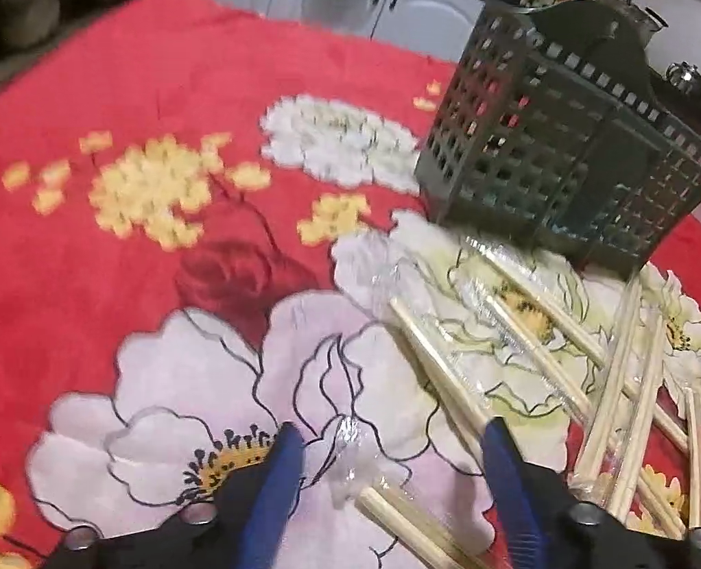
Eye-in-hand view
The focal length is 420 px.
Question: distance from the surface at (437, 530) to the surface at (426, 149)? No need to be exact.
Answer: The surface at (426, 149) lies at a distance from the surface at (437, 530) of about 22 centimetres.

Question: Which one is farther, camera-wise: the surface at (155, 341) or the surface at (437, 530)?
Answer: Of the surface at (155, 341) and the surface at (437, 530), the one farther from the camera is the surface at (155, 341).

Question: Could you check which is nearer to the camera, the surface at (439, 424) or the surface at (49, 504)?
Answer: Between the surface at (439, 424) and the surface at (49, 504), the one more in the foreground is the surface at (49, 504).

